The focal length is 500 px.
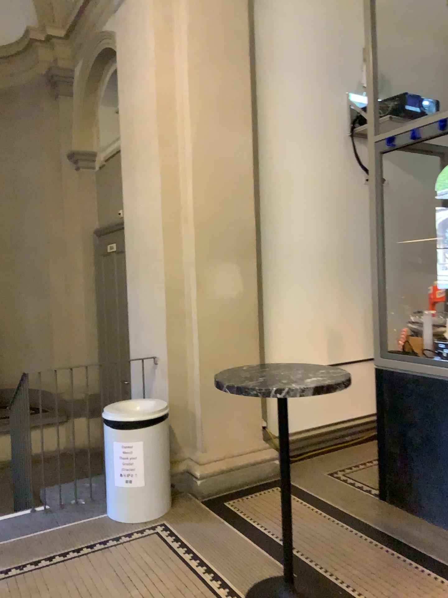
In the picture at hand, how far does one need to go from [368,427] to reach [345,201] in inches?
86.5

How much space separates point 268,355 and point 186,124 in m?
2.04

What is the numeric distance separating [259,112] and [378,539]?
337 centimetres

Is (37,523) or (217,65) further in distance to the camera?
(217,65)

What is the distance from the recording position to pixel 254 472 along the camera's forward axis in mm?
3863

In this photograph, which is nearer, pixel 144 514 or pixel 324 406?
pixel 144 514

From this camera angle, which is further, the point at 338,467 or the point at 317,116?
the point at 317,116

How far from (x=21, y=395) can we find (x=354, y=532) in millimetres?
2512

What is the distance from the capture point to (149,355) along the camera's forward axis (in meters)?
4.04

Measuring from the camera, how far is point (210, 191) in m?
3.75

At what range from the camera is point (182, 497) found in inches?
140

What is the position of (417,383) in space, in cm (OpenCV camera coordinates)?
(123, 57, 316)

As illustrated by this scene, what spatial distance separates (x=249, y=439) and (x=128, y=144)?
2.68 m

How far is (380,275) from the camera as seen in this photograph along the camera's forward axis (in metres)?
3.43

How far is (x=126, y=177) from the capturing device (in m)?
4.38

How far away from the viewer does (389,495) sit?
342 cm

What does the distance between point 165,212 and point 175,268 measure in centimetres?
43

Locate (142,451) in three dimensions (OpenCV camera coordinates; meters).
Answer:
(-0.53, 1.04, 3.29)

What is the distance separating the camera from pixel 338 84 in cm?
489

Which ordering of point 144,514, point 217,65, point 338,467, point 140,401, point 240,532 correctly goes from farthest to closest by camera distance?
point 338,467 → point 217,65 → point 140,401 → point 144,514 → point 240,532

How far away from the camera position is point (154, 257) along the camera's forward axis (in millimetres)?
3854

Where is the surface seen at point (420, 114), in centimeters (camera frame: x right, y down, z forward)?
(126, -114, 318)

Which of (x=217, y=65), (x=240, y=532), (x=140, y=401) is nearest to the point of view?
(x=240, y=532)
